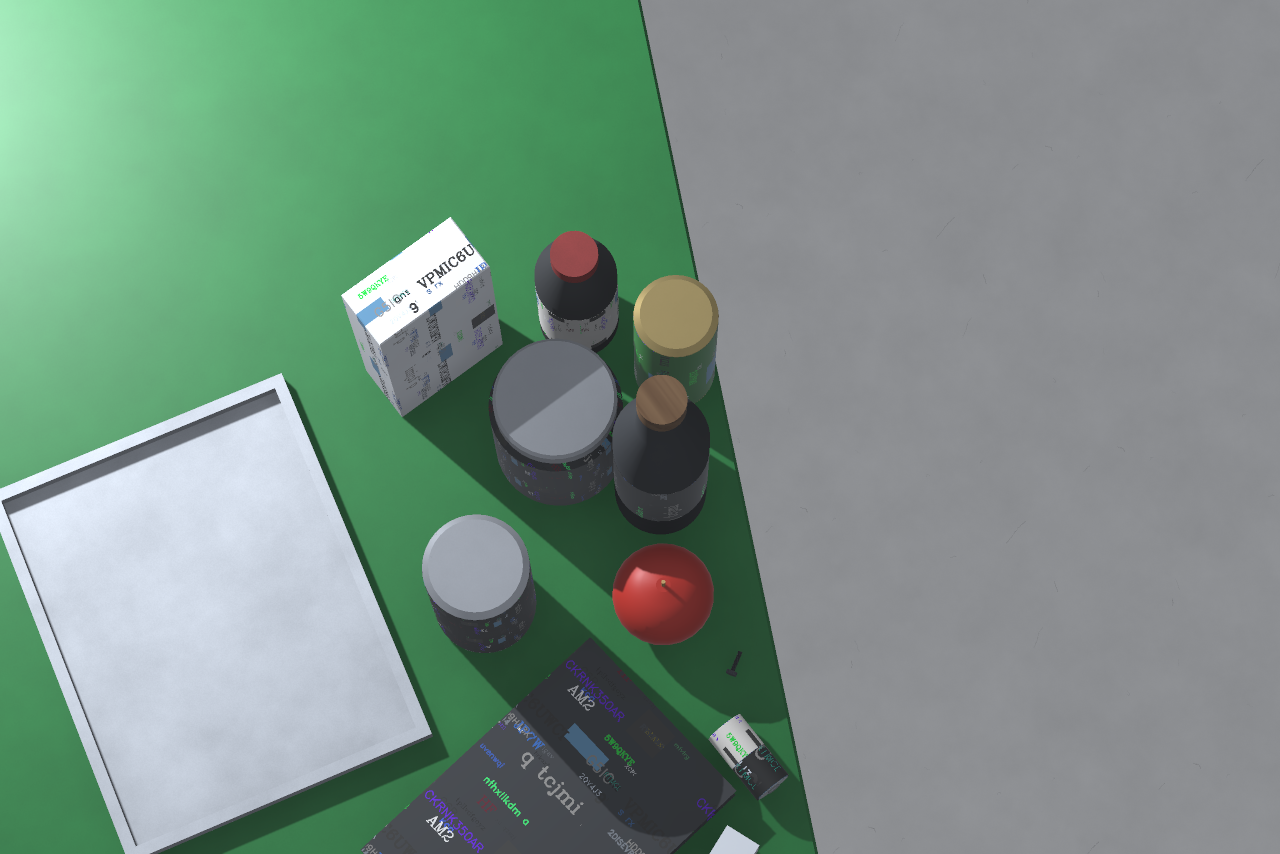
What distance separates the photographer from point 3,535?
6.657ft

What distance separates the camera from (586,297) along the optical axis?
77.28 inches

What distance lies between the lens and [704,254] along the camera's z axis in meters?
2.74

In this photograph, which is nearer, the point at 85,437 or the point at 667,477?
the point at 667,477

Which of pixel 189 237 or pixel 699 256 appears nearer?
pixel 189 237

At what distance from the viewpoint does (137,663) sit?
6.618ft

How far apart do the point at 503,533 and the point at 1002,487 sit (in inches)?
34.27

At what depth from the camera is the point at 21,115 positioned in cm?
211.3

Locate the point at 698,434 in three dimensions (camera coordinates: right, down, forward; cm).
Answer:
(3.5, 0.5, 189.3)

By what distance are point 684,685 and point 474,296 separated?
291mm

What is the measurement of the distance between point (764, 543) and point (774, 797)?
0.70 metres

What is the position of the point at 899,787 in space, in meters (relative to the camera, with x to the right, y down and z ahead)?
(0.218, 0.303, 2.627)

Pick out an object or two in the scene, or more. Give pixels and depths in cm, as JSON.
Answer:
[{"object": "bottle", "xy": [661, 457], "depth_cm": 188.0}, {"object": "box", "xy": [425, 316], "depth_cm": 190.3}]

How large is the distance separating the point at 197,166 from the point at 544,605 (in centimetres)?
38.2

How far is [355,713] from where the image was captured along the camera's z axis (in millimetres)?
2009

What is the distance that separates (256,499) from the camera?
6.705ft

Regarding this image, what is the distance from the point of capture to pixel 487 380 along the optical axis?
6.779 feet
